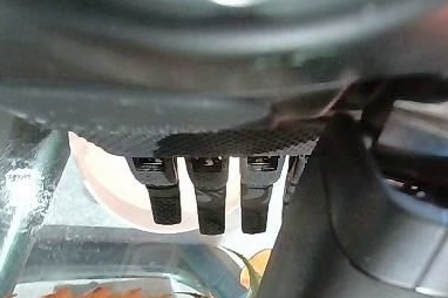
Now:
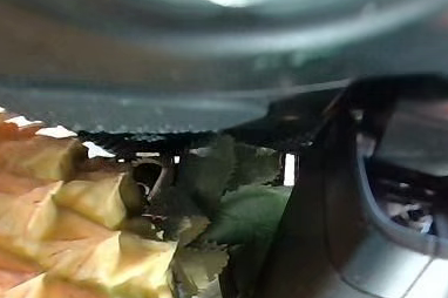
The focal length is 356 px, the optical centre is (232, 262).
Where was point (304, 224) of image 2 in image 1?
on the gripper
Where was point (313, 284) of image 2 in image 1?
on the gripper
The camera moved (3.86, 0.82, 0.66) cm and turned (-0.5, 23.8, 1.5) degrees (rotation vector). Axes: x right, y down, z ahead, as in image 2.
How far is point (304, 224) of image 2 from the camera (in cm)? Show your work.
Match in image 1: it moves with the camera, so can't triangulate
Estimated depth ≈ 6.1 cm
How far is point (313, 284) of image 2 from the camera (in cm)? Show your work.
Match in image 1: it moves with the camera, so can't triangulate
Estimated depth ≈ 6.0 cm
